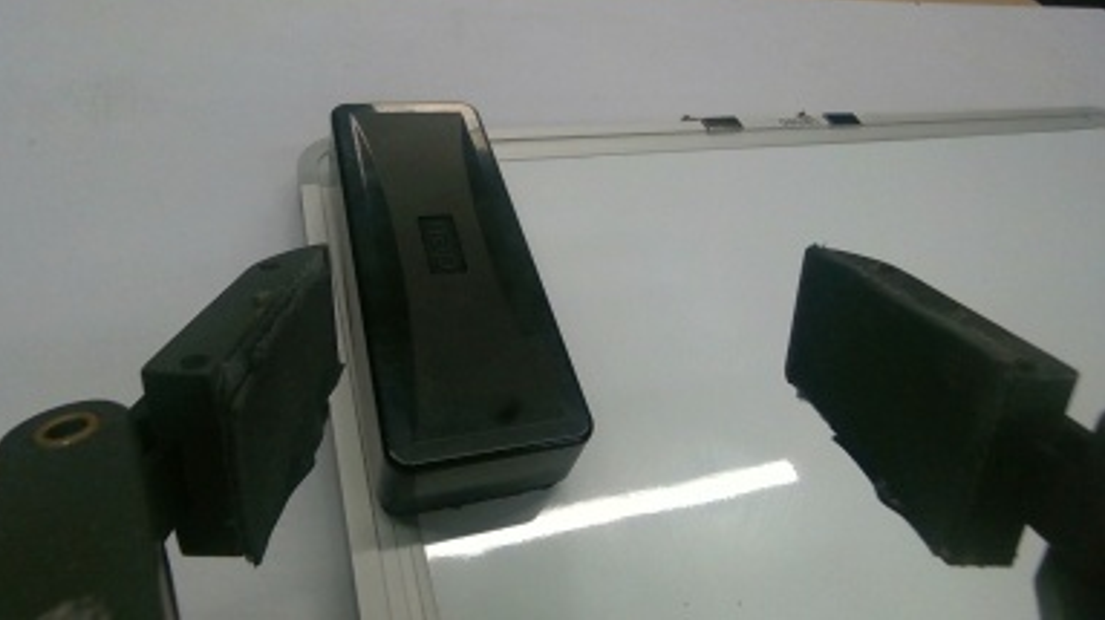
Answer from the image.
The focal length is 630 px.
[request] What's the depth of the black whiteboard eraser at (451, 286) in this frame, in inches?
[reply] 6.6 in.
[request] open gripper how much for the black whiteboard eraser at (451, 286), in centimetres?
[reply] 4.8 cm.
